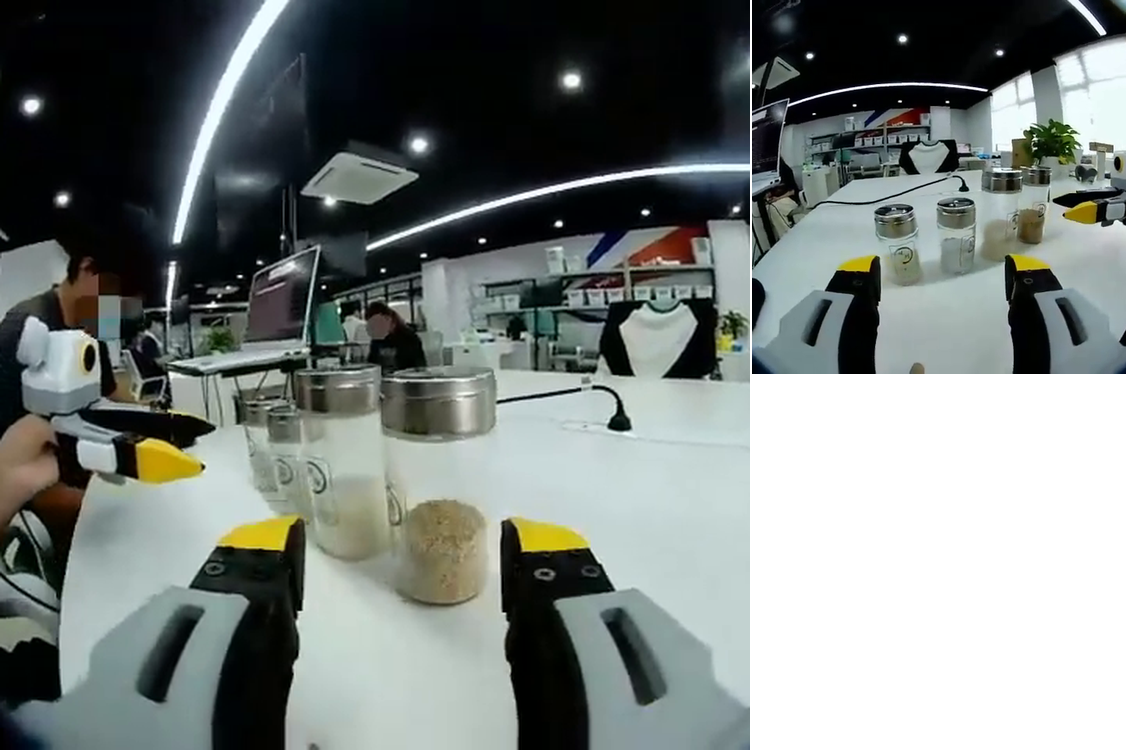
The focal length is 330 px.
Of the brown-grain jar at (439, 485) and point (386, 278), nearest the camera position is the brown-grain jar at (439, 485).
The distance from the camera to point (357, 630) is 0.4ft.
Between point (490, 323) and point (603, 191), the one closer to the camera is point (603, 191).
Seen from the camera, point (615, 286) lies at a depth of 12.8ft.
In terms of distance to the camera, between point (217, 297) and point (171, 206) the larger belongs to point (217, 297).
